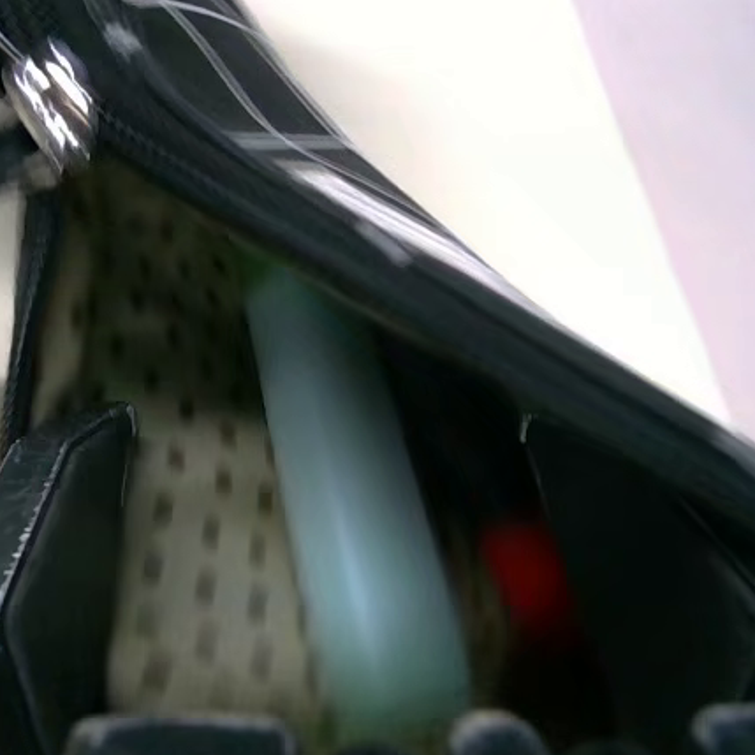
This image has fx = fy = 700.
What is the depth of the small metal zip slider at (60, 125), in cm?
8.7
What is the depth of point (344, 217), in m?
0.068
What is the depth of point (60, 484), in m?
0.072
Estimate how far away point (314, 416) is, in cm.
10.1
